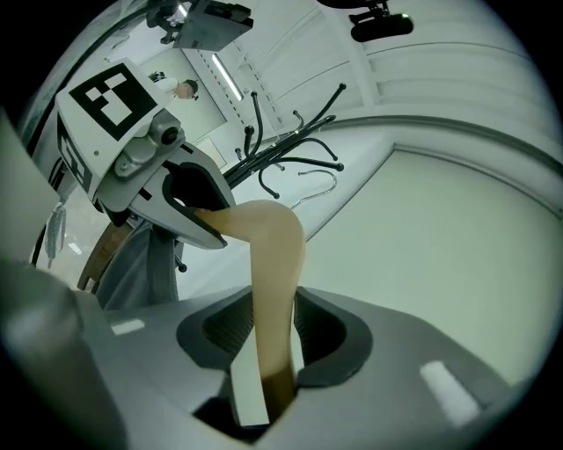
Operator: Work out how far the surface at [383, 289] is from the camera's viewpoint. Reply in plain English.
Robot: 35.8cm or so.
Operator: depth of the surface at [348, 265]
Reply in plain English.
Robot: 47.9cm.
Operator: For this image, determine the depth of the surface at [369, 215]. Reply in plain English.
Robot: The surface at [369, 215] sits about 58.3cm away.
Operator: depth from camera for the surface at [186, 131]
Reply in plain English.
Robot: 298.5cm.
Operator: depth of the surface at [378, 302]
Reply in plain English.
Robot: Around 34.1cm.
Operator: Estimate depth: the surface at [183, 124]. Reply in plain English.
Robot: 285.0cm.
